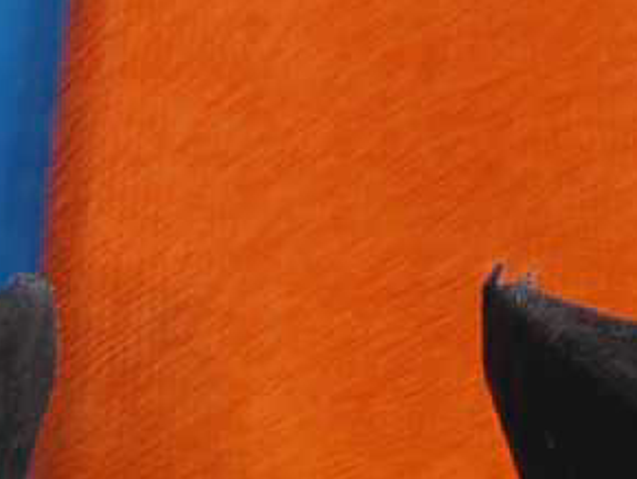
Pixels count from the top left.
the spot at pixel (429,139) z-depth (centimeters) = 22.9
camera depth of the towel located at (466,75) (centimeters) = 23.3
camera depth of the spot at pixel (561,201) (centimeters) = 23.0
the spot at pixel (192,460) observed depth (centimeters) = 20.6
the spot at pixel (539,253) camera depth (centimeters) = 22.7
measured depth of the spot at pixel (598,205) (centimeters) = 23.1
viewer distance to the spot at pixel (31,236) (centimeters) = 22.7
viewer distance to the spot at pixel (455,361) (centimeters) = 22.0
